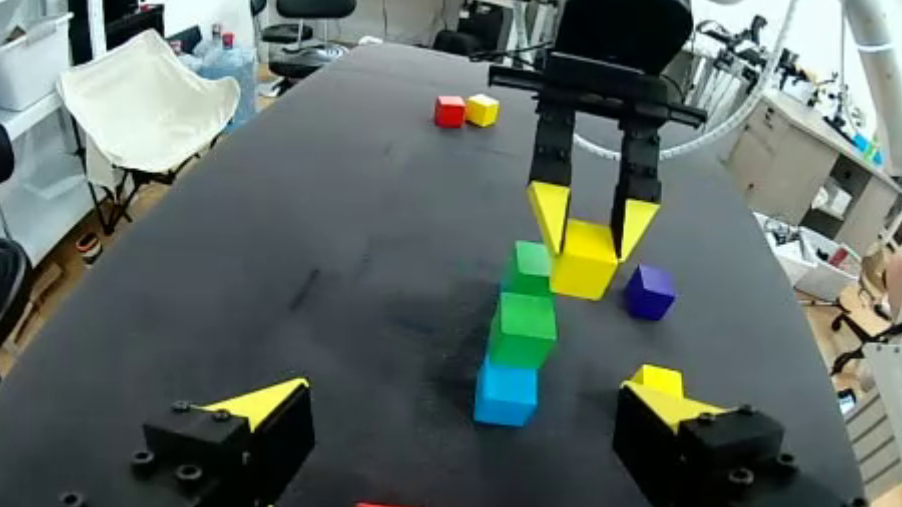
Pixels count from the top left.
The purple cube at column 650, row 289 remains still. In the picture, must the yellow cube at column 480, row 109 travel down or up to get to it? down
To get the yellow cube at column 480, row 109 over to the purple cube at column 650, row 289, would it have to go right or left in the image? right
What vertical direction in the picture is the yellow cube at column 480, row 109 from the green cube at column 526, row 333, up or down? up
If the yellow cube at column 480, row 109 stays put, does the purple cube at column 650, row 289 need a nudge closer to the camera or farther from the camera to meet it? farther
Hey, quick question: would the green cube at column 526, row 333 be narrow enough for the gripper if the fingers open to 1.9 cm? no
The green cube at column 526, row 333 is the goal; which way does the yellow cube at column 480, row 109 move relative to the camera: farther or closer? closer
